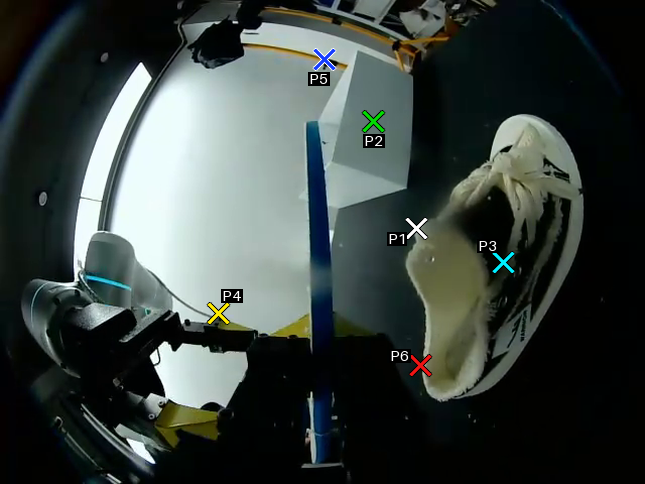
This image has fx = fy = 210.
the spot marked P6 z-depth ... 214 mm
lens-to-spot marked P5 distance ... 988 mm
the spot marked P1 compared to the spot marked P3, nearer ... the spot marked P3
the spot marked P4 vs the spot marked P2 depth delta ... 1125 mm
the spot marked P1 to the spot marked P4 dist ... 1608 mm
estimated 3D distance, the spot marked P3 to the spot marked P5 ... 1457 mm
